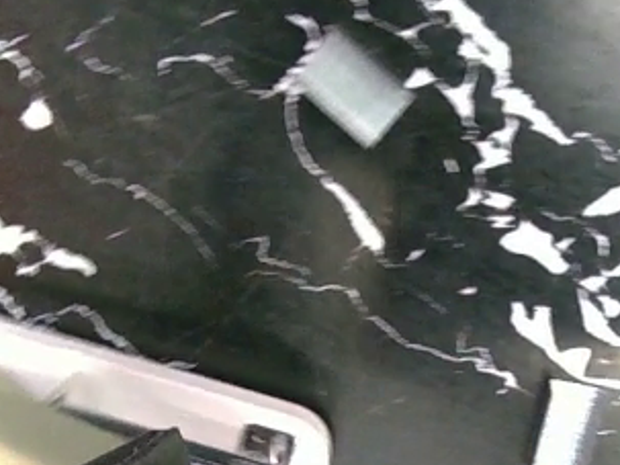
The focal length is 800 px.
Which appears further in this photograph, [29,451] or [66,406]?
[66,406]

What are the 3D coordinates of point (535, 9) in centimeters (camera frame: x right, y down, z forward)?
(4.3, -4.3, 15.5)

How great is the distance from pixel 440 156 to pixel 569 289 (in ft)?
0.132

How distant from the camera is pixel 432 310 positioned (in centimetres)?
17.8

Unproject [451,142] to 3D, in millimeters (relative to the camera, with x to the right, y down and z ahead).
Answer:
(29, -18, 166)

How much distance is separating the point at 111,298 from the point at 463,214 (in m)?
0.085

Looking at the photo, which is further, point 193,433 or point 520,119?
point 193,433

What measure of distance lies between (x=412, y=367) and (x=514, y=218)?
0.043 metres

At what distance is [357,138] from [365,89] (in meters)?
0.010

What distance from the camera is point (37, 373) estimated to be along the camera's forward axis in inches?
7.37

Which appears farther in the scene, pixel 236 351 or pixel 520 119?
pixel 236 351

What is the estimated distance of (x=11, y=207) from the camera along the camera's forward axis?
0.194 metres

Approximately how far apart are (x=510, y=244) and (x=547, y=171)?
18 mm

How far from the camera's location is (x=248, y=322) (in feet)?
0.620

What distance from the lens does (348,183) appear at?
17.4 centimetres

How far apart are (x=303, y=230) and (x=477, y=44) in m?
0.054

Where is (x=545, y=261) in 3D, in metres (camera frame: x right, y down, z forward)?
(0.051, 0.006, 0.169)

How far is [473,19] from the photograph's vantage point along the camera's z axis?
6.24 inches

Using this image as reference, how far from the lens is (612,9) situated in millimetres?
152

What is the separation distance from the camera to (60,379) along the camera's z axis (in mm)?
187

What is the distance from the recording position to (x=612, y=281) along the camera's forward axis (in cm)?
16.6
